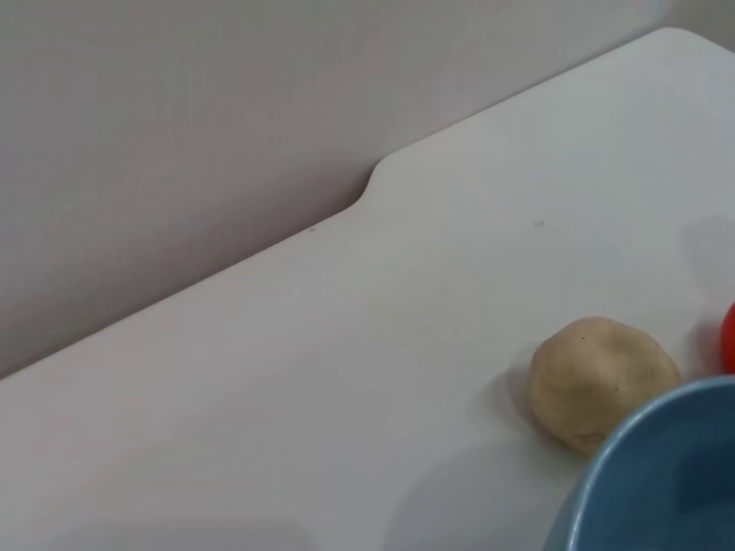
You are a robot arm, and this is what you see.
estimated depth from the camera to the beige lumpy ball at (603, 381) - 0.291 metres.
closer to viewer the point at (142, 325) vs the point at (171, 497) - The point at (171, 497).
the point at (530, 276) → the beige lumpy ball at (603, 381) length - 0.111 metres.
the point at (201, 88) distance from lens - 0.315 metres.
